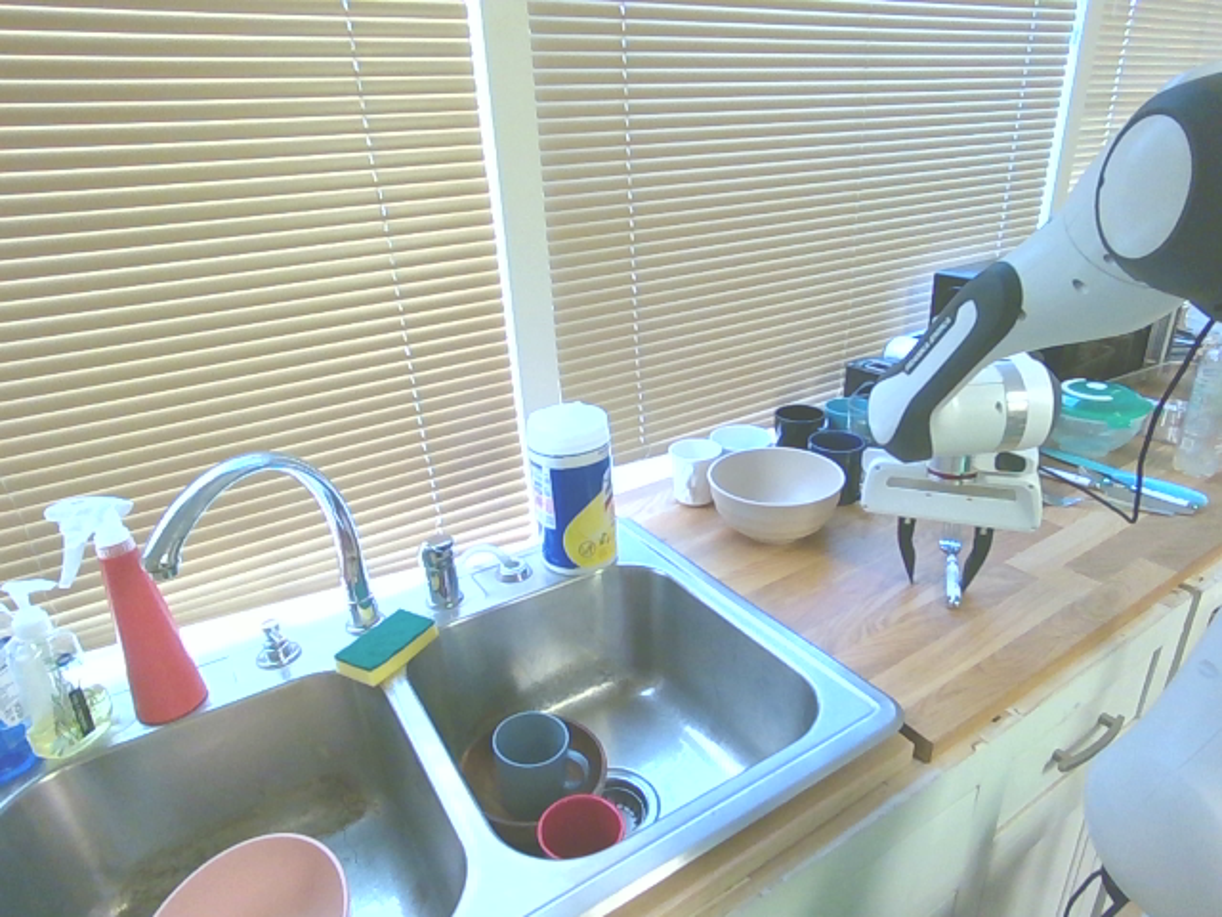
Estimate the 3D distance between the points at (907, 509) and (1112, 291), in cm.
42.7
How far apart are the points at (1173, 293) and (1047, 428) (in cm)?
23.0
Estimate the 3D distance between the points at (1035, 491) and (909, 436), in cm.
22.5
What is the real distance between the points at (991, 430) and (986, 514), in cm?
19.1
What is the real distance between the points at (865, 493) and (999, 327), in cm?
37.0
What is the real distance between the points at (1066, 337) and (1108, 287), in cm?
5.8
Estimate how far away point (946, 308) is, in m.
0.64
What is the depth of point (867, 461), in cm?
92.2
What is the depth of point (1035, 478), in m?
0.83
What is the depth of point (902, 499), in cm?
91.2
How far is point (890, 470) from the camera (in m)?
0.90
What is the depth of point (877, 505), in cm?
92.8
